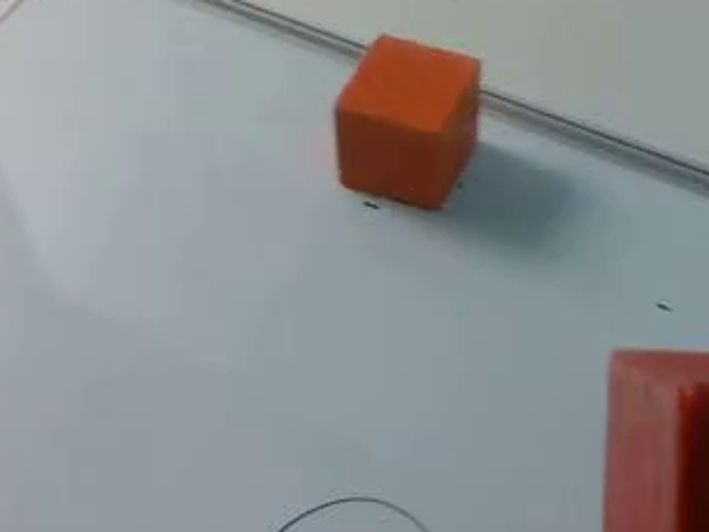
The 3D distance between the spot at pixel (224, 73) and the spot at pixel (668, 286) comes to 23.9 cm.
When the spot at pixel (428, 333) and the spot at pixel (40, 103) are compared by distance to the camera, the closer is the spot at pixel (428, 333).
Along the camera's viewing axis, the spot at pixel (668, 286) is 59.1 cm out.
Going straight from the spot at pixel (61, 312) to the spot at pixel (61, 87) covers 13.5 cm.
